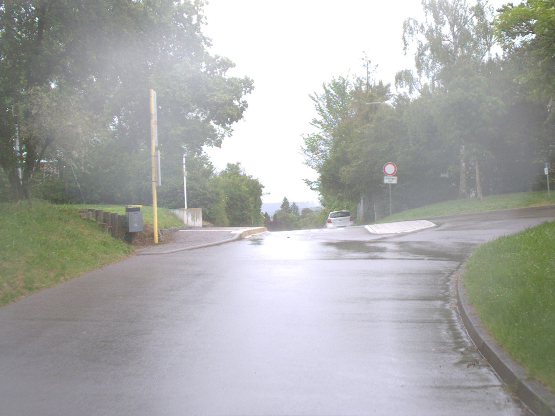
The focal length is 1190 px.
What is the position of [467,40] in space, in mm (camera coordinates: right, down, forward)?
(8380, -7385, 52525)

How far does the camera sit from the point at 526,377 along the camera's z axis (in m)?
8.30

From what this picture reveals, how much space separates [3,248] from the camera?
1698 cm

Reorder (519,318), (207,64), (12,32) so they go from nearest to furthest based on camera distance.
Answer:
(519,318), (12,32), (207,64)

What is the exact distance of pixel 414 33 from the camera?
52384 mm

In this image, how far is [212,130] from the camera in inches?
1772

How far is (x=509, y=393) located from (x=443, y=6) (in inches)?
1816

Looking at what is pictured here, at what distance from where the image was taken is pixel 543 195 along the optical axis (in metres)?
45.6

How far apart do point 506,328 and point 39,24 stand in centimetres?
1810

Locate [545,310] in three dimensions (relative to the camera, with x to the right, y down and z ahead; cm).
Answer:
(242, 92, 1074)

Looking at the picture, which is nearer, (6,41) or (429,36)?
(6,41)

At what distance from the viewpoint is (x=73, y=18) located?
24.9 metres

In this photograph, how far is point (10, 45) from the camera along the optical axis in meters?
25.4

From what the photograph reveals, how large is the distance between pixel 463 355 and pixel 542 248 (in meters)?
7.95

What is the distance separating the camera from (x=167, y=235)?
28.3 meters

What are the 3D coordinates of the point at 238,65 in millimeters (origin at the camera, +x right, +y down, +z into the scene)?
(-1562, -5604, 46975)

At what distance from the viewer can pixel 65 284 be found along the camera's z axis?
1582 centimetres

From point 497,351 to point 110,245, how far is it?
40.7 ft

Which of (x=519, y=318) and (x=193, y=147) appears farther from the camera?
(x=193, y=147)

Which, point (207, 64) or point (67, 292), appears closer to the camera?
point (67, 292)

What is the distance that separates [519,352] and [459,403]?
4.73 feet

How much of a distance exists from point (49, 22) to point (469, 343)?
18033 mm

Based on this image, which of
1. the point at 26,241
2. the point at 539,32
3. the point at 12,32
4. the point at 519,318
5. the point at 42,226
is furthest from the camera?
the point at 12,32
